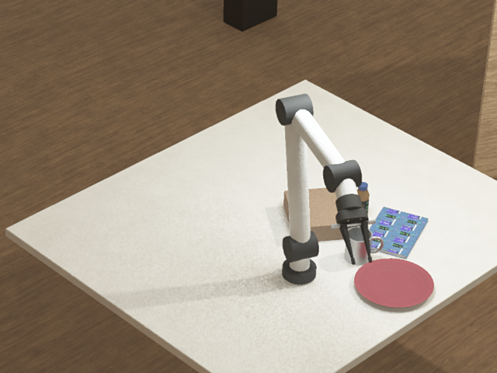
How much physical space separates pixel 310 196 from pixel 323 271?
30.5 cm

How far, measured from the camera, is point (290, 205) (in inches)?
181.16

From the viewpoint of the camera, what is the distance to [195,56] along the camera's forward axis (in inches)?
273.98

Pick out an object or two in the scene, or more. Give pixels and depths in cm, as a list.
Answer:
- mug (360, 246): 473.3 cm
- book (397, 231): 489.4 cm

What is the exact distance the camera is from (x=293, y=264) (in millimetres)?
4678

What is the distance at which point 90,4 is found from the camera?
7.311m

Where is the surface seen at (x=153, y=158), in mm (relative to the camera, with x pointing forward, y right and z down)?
(5202, -301, -90)

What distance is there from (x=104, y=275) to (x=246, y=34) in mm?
2629

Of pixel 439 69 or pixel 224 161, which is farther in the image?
pixel 439 69

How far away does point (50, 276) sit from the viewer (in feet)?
18.634

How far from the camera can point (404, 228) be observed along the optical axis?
491.2 cm

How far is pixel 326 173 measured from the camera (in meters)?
4.394

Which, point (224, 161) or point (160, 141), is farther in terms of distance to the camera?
point (160, 141)

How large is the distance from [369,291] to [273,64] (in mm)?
2413

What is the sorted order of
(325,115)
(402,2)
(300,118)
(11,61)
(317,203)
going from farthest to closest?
(402,2) → (11,61) → (325,115) → (317,203) → (300,118)

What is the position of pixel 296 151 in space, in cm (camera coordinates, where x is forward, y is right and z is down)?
(452.3, 13.1, -9.7)

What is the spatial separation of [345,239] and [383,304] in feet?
1.222

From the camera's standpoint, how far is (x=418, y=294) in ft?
15.259
